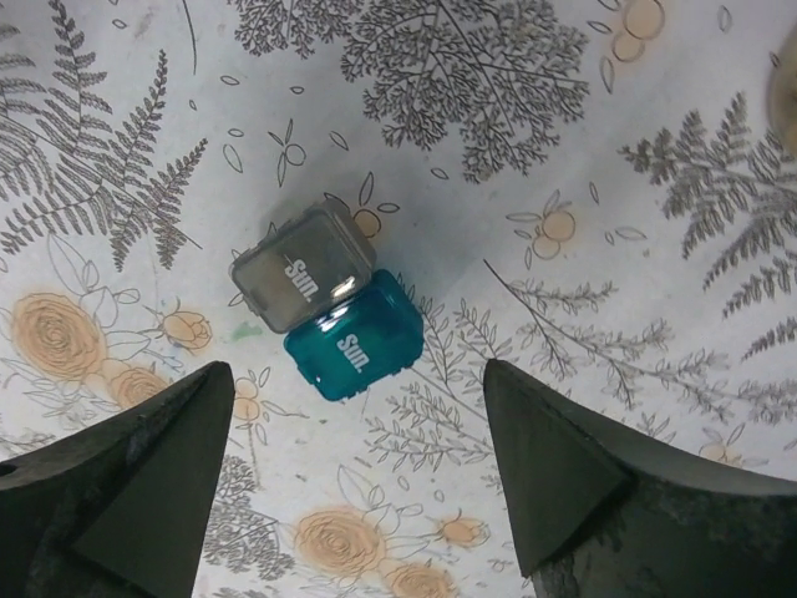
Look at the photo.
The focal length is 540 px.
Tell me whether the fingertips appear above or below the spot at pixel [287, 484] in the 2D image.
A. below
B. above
B

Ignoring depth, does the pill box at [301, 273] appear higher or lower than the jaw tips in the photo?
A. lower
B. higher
B

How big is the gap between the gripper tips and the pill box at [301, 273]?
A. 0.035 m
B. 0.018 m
A

